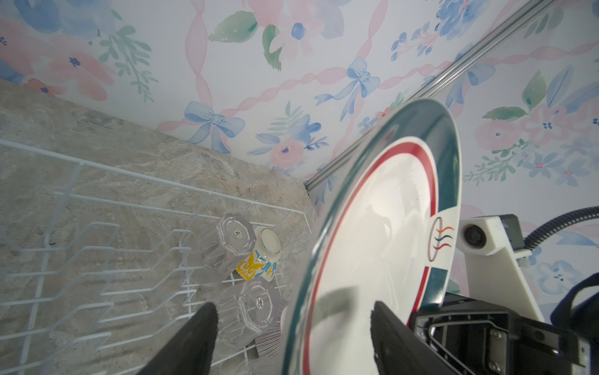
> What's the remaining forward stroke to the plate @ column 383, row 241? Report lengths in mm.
about 36 mm
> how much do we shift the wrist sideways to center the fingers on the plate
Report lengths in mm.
right: 54 mm
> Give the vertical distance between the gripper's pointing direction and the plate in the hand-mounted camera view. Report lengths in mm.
up: 8 mm
